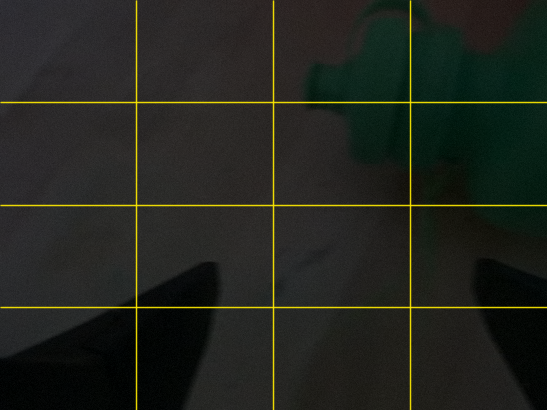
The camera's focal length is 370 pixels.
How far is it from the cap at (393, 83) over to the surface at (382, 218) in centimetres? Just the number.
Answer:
5.8
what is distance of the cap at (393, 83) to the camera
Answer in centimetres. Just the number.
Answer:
10.5
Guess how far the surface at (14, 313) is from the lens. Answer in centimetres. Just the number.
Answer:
16.0
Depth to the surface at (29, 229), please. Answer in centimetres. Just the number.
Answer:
17.2
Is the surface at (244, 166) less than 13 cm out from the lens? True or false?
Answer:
false
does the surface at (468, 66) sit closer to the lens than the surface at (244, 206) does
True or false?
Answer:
true
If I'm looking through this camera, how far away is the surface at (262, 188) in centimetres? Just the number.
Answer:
15.9
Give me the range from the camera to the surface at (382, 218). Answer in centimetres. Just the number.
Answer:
14.5
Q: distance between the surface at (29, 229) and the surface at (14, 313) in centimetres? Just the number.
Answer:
3.6
